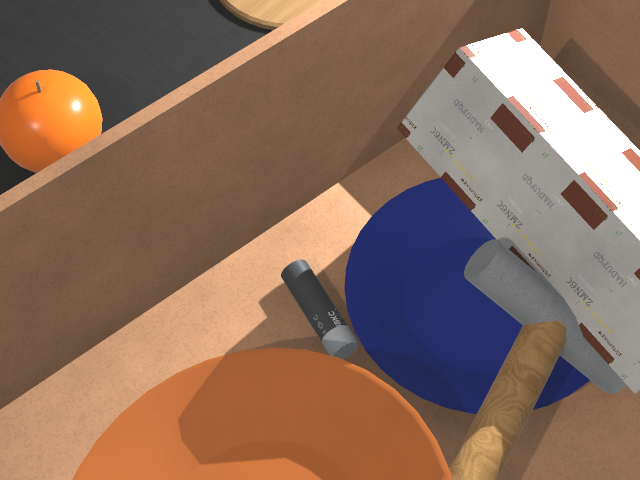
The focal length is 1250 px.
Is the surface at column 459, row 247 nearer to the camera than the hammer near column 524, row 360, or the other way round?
The hammer near column 524, row 360.

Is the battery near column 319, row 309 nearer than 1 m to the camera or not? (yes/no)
Yes.

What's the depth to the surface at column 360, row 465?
0.657 m.

